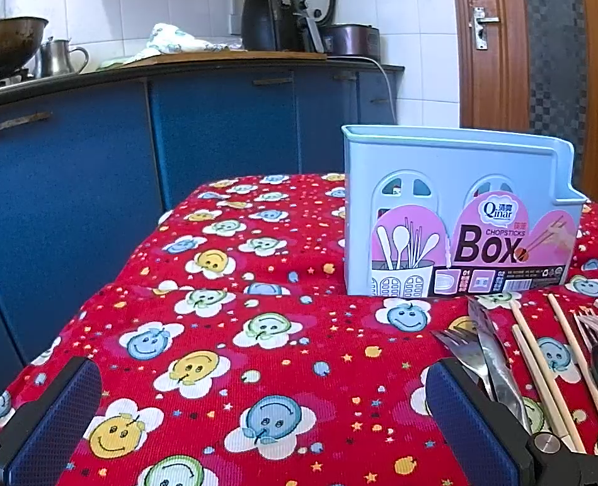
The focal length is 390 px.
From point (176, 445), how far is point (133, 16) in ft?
4.314

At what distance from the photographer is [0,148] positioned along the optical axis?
0.454 metres

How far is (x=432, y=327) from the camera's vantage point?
227mm

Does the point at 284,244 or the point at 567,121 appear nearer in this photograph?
the point at 284,244

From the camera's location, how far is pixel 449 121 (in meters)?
1.522

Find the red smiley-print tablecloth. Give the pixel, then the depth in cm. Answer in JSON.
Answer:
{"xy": [249, 384], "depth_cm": 18.7}

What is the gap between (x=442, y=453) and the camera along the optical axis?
142 millimetres

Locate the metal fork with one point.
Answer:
[460,348]

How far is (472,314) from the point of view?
212 millimetres

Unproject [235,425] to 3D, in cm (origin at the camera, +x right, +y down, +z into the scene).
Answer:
(-2.8, 8.4, 16.4)

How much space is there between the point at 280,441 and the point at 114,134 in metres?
0.633

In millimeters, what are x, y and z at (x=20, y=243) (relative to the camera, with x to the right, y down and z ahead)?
(-450, 0, 515)

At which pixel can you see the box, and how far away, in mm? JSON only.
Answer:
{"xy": [458, 225], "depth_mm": 239}

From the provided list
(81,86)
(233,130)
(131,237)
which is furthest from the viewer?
(233,130)

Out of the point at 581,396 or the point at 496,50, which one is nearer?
the point at 581,396

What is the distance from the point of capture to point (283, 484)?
5.27 inches

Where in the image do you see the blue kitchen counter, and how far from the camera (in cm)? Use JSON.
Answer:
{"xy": [88, 80], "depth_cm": 54.3}

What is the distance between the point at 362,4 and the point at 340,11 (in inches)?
4.51

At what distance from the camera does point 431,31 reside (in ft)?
4.615

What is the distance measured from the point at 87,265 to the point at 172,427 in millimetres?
575

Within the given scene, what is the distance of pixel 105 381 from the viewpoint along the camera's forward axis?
18.7 cm
